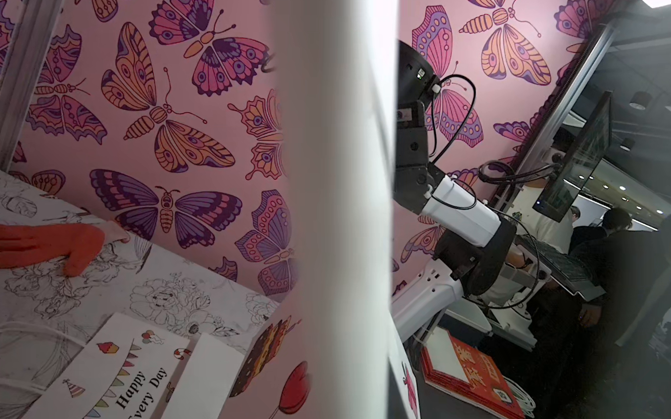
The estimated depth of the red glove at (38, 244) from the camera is 62 cm.
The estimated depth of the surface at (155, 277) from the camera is 69 cm.
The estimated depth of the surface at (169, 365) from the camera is 55 cm.
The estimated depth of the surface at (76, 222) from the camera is 69 cm.
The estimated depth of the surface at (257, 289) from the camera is 84 cm.
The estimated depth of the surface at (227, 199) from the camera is 78 cm.
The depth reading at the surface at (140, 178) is 77 cm.
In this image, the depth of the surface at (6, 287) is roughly 54 cm.
